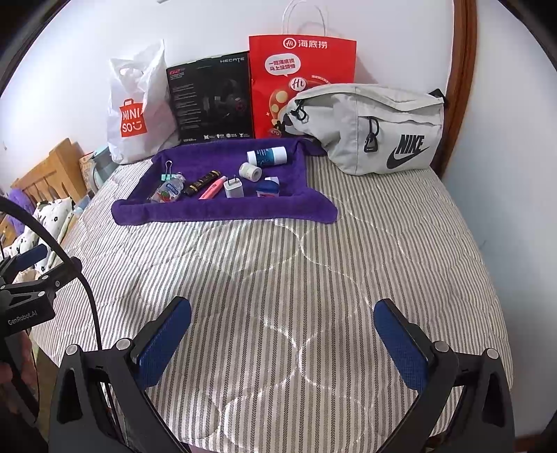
Looking at point (280, 412) and the grey bag @ (376, 128), the one further back is the grey bag @ (376, 128).
The range from the camera to point (250, 206) is 0.310 m.
The camera sees point (352, 88) at a depth of 0.286 m.
The range from the camera to point (385, 224) is 0.317 m.
From the lens, point (281, 354) is about 0.203 m away.
The distance between the lens and point (431, 229) is 0.311 m.
Relative to the camera, point (149, 79) sits at a depth of 0.337 m.
